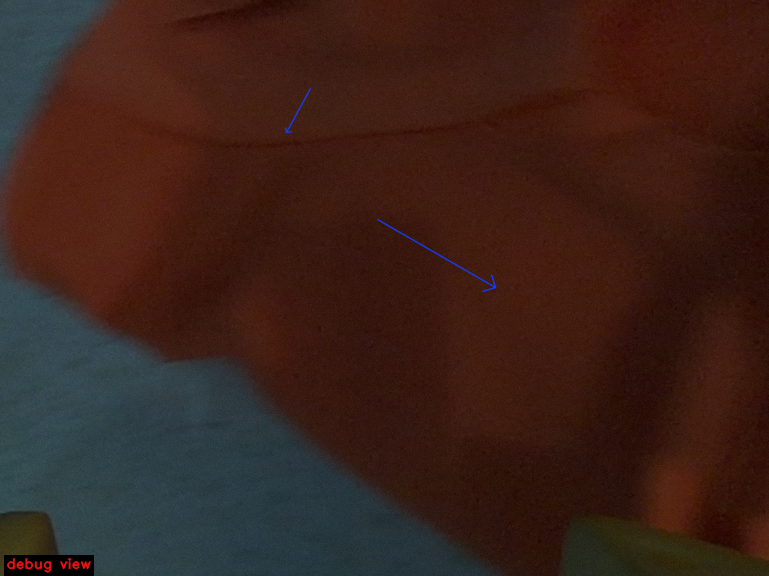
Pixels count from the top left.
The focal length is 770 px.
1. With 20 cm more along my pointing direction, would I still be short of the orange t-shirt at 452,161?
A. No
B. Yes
A
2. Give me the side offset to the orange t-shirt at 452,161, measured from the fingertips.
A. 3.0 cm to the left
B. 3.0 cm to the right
B
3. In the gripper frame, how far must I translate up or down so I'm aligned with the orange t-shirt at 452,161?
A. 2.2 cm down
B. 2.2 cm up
B
